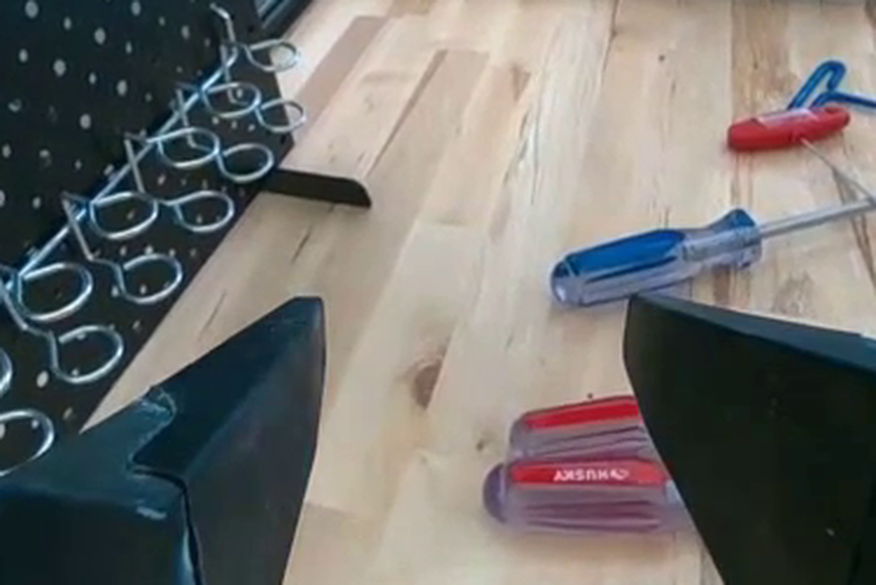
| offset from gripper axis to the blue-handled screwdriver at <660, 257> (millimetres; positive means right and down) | (109, 102) |
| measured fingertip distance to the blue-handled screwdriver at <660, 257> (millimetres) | 292 |
